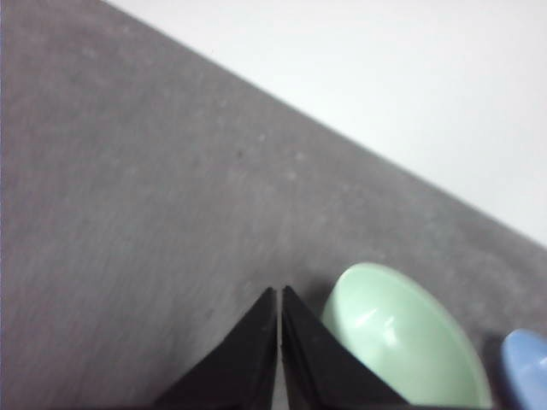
Prompt: Give the distance from the end effector fingertips to the bowl at pixel (x=402, y=341).
A: 7.0 in
B: 10.1 in
Response: B

